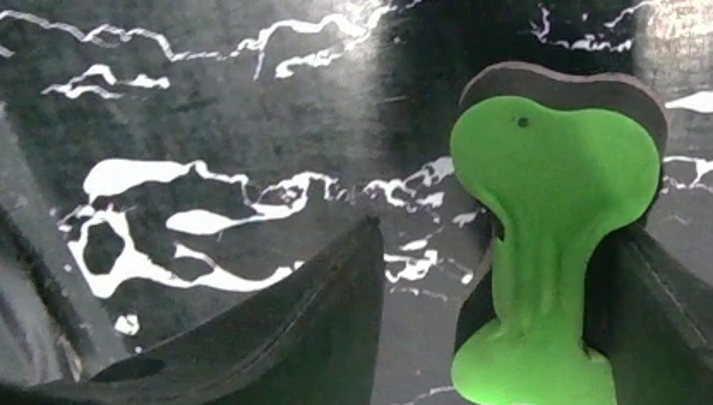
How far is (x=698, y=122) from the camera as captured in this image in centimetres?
14.6

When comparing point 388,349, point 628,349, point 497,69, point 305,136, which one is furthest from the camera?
point 388,349

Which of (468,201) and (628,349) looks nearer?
(628,349)

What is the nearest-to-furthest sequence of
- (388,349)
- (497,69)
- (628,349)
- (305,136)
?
(628,349) → (497,69) → (305,136) → (388,349)

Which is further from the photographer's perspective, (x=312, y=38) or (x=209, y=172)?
(x=209, y=172)

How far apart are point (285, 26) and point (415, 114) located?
1.27 inches

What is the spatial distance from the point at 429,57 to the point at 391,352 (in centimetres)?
8.6

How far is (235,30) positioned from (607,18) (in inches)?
2.98

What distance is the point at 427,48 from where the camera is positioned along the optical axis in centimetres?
15.0

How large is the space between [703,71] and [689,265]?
51mm

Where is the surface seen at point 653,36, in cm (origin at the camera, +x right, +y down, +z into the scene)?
(5.9, -3.3, 13.8)

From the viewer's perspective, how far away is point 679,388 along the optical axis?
8.5 cm

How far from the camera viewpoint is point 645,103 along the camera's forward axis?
0.432 feet

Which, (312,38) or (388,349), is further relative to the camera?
(388,349)

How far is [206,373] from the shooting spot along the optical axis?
0.078m

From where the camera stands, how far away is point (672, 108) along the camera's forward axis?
0.479 ft

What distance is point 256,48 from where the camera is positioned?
0.520 ft

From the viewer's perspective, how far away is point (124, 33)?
0.163 meters

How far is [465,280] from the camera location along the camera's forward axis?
0.183 meters

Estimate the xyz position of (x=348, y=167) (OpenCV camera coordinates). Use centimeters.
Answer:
(-0.1, -0.8, 17.1)

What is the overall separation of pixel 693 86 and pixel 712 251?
44 mm

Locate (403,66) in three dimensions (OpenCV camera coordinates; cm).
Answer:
(1.0, -2.8, 15.4)
